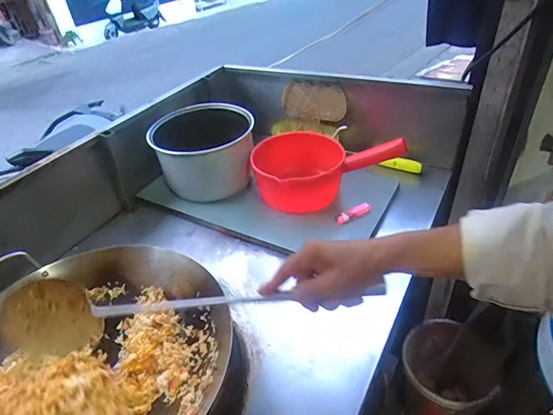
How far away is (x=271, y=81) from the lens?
923 millimetres

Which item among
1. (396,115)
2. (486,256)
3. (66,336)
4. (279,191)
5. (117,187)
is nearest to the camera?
(486,256)

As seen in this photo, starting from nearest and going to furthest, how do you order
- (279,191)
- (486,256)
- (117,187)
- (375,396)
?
(486,256) < (279,191) < (117,187) < (375,396)

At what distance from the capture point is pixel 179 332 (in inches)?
22.25

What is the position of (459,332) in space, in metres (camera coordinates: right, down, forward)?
(0.564, 0.386, 1.167)

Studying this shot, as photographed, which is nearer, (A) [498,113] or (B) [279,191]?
(B) [279,191]

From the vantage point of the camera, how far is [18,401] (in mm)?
432

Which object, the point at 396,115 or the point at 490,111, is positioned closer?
the point at 490,111

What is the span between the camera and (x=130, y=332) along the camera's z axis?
575 mm

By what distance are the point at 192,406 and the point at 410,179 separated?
0.68 meters

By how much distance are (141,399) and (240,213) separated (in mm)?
389

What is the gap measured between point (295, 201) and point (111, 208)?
1.357ft

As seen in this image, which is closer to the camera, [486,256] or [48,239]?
[486,256]

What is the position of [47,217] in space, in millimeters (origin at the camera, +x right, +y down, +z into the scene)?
(-459, 20, 755)

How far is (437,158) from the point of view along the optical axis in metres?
1.00

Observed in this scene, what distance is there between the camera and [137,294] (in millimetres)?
611

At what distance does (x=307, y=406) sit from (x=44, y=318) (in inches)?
14.30

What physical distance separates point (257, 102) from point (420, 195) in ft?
1.53

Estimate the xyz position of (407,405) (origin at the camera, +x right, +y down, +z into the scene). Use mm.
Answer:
(407, 616, 1175)

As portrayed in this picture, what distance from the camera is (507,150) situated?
962 mm

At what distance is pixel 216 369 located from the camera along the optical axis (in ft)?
1.56

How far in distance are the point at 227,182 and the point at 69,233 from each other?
13.81 inches

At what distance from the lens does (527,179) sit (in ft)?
2.97
